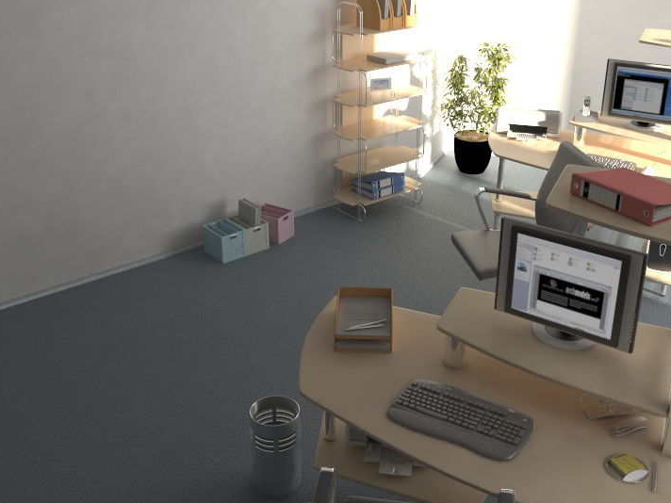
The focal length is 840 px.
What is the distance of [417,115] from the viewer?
20.3 feet

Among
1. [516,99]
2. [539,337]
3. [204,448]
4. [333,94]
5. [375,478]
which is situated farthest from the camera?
[516,99]

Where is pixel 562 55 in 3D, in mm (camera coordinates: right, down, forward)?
(1893, -1640, 6862)

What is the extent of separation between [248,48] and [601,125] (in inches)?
93.1

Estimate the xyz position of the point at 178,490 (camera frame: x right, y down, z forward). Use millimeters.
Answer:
(-668, 1016, 3638)

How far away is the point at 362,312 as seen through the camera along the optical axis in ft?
11.1

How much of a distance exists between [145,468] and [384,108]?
11.8 ft

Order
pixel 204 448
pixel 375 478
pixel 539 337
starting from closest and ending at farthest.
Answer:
pixel 539 337, pixel 375 478, pixel 204 448

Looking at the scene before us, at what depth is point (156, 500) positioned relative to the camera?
11.8 feet

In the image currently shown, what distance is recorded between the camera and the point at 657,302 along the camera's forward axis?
5.05 meters

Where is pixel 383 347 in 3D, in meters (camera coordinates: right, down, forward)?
(0.18, 0.37, 3.24)

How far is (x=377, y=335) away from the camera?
10.6 ft

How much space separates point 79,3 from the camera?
4691mm

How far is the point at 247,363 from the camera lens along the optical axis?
450 cm

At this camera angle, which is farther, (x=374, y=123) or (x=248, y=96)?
(x=374, y=123)

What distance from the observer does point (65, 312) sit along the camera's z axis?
4991 mm

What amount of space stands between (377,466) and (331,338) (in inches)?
21.0

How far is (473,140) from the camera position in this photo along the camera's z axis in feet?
22.6

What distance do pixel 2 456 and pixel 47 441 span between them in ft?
0.65

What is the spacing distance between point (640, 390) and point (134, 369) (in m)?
2.68

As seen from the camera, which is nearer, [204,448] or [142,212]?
[204,448]

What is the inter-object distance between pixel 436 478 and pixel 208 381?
1.51 m

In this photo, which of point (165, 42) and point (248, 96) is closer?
point (165, 42)
